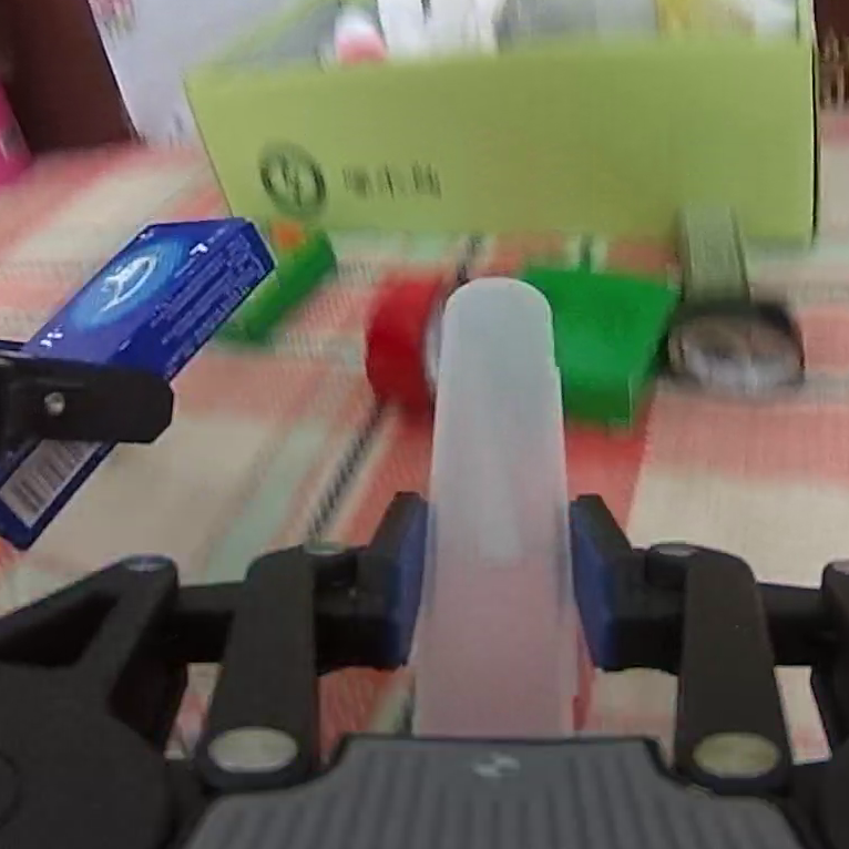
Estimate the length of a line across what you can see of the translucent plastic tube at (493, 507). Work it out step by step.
Actual span ≈ 2.2 cm
Opposite edges: (430, 507), (568, 507)
Span in the image = 568 - 430 = 138 px
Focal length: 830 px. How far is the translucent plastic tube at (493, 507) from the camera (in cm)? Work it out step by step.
Depth = focal length × actual span / span in the image = 830 × 2.2 / 138 = 13.2 cm
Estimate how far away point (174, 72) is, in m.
0.549
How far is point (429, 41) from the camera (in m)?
0.445
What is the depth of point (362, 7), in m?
0.481
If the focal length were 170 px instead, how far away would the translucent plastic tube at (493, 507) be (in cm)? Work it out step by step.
Depth = focal length × actual span / span in the image = 170 × 2.2 / 138 = 2.7 cm
